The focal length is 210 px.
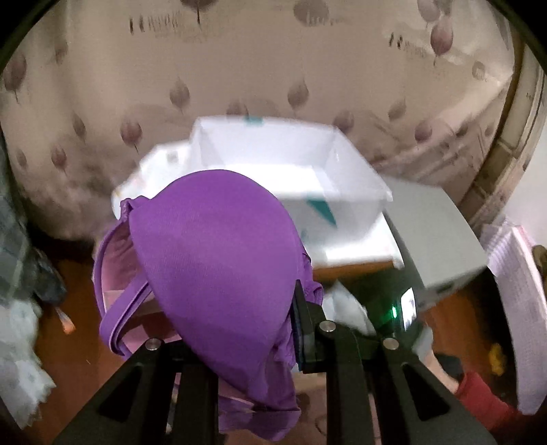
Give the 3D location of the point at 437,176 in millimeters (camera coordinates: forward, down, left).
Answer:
(656, -232, -687)

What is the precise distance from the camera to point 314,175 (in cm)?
47.4

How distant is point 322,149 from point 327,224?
0.226 metres

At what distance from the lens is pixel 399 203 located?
21.18 inches

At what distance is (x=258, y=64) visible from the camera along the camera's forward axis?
36.6 cm

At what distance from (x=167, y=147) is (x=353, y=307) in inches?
22.56

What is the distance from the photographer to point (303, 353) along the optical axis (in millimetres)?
69

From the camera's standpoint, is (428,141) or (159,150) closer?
(159,150)

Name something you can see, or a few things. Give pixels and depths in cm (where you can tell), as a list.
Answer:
- grey lid (441, 236): 49.1 cm
- purple bra (218, 260)
- pale cloth (102, 85)
- red sleeve (478, 393)

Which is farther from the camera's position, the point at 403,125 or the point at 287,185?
the point at 403,125

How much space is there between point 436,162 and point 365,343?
0.849 m

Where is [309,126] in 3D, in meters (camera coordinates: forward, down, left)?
(0.400, -0.223, -0.078)

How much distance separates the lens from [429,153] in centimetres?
56.0

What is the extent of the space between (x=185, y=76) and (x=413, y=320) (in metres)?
0.658

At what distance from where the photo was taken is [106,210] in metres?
0.546

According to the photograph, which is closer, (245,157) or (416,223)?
(245,157)

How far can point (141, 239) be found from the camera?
78 mm

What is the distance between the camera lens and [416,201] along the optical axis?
57.2cm
